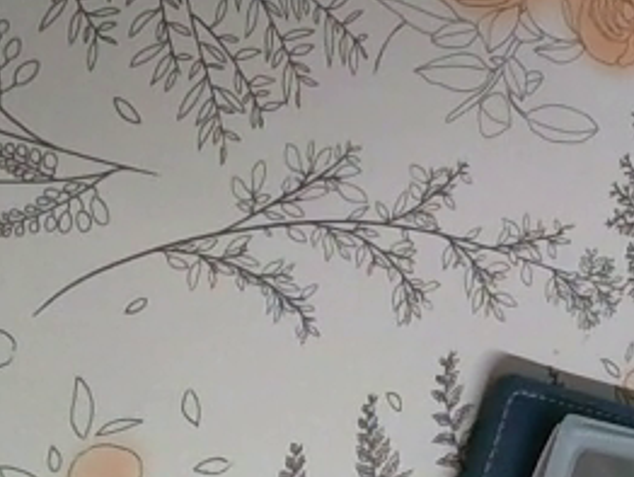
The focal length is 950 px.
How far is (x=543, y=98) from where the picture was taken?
201 mm

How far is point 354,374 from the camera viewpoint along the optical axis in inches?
7.51

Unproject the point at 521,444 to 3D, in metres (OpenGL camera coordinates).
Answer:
(0.044, -0.044, -0.205)

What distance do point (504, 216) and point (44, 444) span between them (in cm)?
10.0

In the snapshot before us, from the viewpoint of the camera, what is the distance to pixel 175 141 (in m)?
0.17

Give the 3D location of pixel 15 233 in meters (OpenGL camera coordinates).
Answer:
(-0.048, 0.001, -0.159)

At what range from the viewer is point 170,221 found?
0.556ft

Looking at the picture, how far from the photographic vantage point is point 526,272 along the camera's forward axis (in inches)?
8.12

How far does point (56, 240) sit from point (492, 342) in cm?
9.5

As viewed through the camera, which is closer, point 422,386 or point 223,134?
point 223,134

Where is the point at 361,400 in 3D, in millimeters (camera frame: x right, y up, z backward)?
(9, -32, -192)

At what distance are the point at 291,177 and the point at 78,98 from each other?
4.1 centimetres

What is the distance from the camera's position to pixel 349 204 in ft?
0.60

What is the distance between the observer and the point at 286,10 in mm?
173

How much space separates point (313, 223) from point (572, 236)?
0.214 feet

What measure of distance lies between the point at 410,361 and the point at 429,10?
0.07 m

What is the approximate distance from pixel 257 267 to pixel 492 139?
0.06m

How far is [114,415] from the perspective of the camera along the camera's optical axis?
17.1cm

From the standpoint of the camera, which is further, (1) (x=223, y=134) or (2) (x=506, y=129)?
(2) (x=506, y=129)

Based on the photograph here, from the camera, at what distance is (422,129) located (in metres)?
0.19
